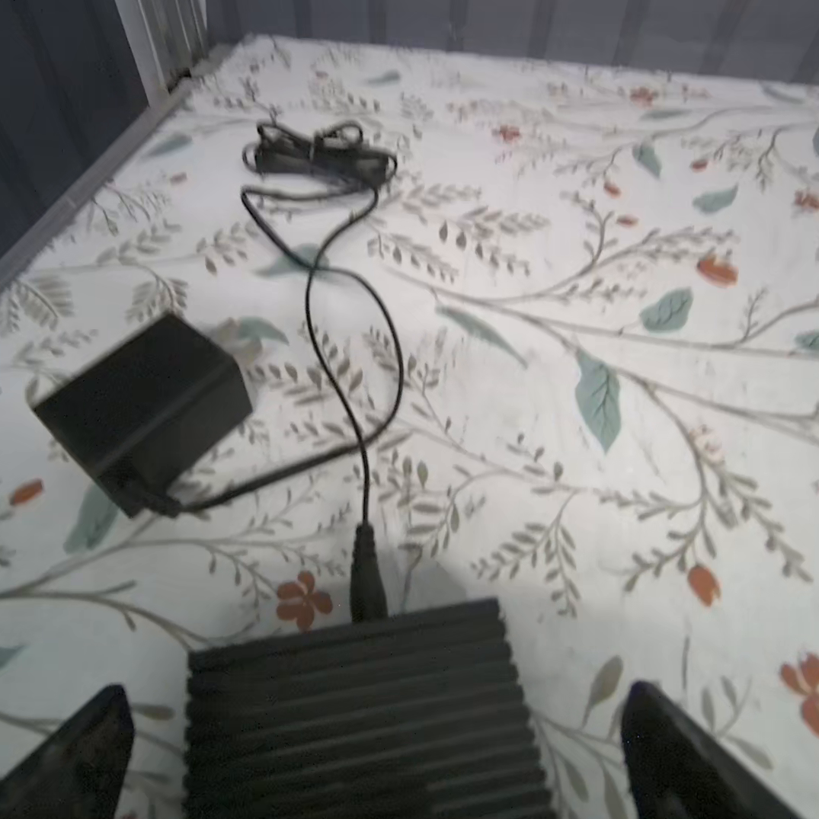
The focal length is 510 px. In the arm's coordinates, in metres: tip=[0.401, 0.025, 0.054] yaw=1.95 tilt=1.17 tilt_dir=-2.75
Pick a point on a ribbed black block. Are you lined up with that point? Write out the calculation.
Ribbed black block: pixel (357, 754)
Where the gripper would land if lowered vertically: (371, 724)
Error right in the image ~ -0.003 m
Error up in the image ~ -0.004 m
Image right, in the arm's axes = (cos(yaw), sin(yaw)) = (cos(1.95), sin(1.95)) = (-0.370, 0.929)
Image up, in the arm's axes = (-sin(yaw), cos(yaw)) = (-0.929, -0.370)
Move = error right * image right + error up * image up = -0.003 * (-0.370, 0.929) + (-0.004) * (-0.929, -0.370) = (0.005, -0.001) m
New position = tip + move = (0.401, 0.025) + (0.005, -0.001) = (0.406, 0.024) m
Distance to move = sqrt(0.005**2 + (-0.001)**2) = 0.005 m
Lined up (within 0.02 m)? 0.005 < 0.02, so yes
